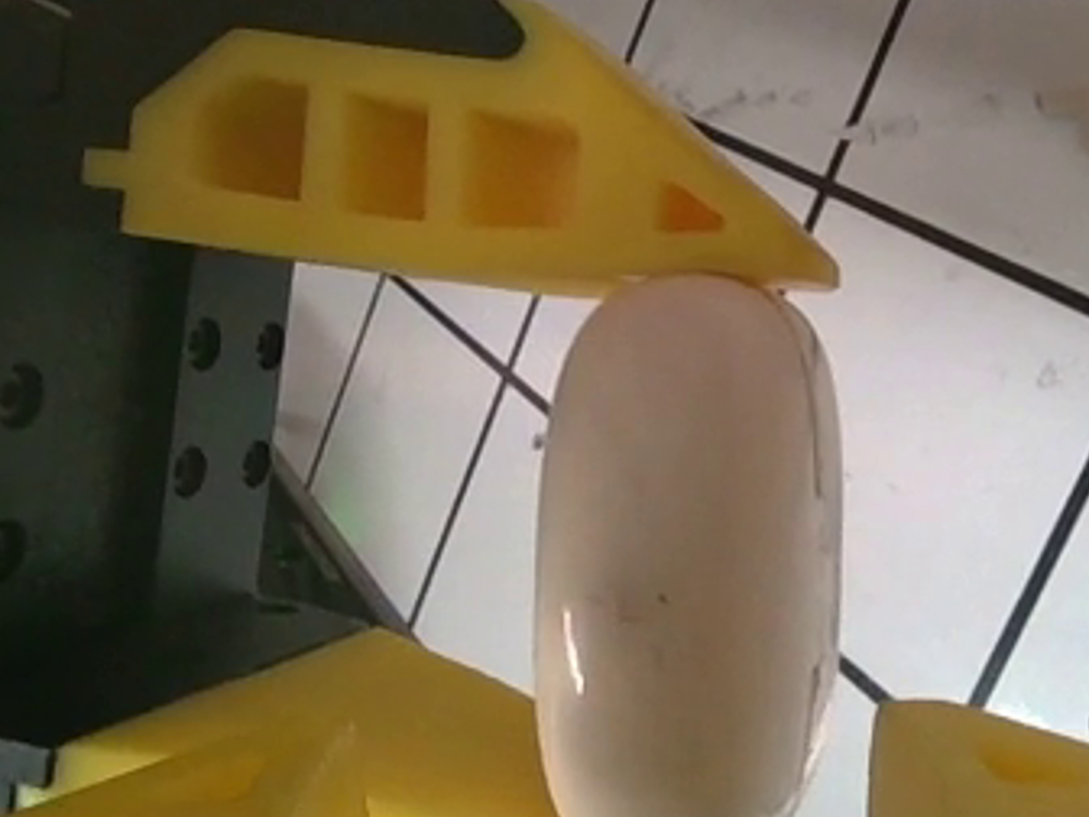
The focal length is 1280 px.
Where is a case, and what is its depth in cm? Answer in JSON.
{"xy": [688, 549], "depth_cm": 9.6}
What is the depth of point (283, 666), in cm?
14.2
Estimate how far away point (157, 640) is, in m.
0.15
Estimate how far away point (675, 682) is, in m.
0.10
